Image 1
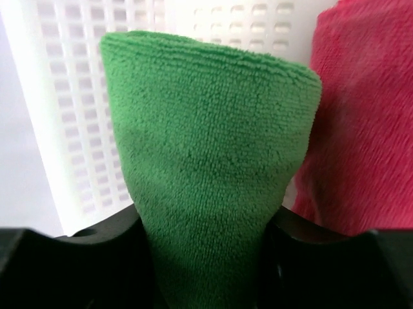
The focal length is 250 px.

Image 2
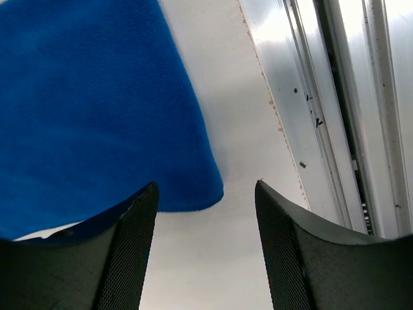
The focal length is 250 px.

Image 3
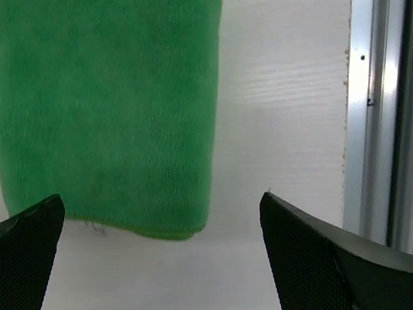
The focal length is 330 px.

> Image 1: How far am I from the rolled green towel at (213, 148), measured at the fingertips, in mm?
85mm.
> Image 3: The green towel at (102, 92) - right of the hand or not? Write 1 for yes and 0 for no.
0
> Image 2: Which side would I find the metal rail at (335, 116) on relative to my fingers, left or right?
Right.
